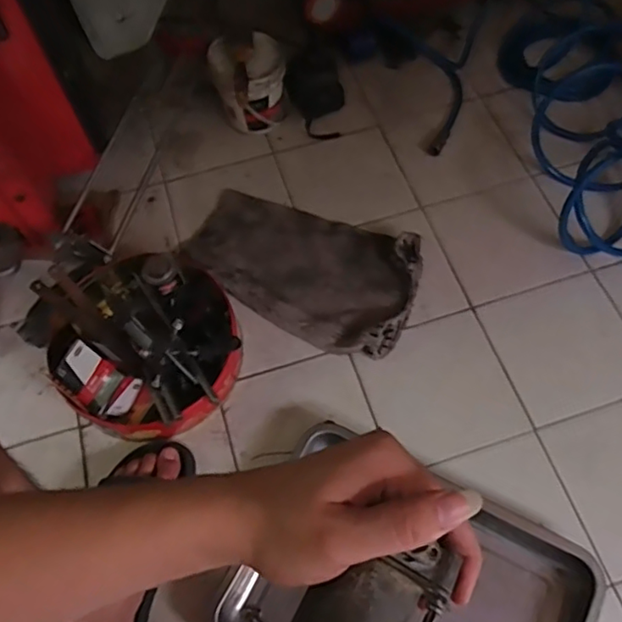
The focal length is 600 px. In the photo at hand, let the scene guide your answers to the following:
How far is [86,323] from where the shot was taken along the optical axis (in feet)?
2.82

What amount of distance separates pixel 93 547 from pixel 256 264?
695 mm

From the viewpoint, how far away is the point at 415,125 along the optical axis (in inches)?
42.47

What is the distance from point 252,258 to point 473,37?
60.3cm

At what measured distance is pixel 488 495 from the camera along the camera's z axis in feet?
2.51

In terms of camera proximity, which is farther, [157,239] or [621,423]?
[157,239]

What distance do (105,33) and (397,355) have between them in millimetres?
653

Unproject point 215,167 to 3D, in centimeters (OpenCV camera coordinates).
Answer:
(-16.9, -25.4, 105.4)

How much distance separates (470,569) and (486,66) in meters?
1.04

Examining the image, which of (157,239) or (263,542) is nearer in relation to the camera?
(263,542)

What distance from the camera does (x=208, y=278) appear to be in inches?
36.24

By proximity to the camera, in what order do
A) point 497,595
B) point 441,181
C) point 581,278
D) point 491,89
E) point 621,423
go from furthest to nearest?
point 491,89 > point 441,181 > point 581,278 > point 621,423 > point 497,595

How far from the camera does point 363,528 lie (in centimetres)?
25.8

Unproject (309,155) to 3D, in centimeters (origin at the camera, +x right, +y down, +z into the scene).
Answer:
(-0.2, -27.6, 105.9)

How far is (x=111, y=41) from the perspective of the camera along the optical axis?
0.91 metres

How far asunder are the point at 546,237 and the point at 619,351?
20.6 cm

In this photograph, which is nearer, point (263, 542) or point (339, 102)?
point (263, 542)

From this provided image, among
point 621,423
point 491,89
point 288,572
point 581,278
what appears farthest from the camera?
point 491,89

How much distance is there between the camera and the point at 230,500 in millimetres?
287

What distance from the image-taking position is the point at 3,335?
2.982 ft

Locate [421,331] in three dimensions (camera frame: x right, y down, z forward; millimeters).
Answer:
(163, 31, 879)

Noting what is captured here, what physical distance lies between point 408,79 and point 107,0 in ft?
1.81

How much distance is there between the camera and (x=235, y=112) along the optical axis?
1.04m
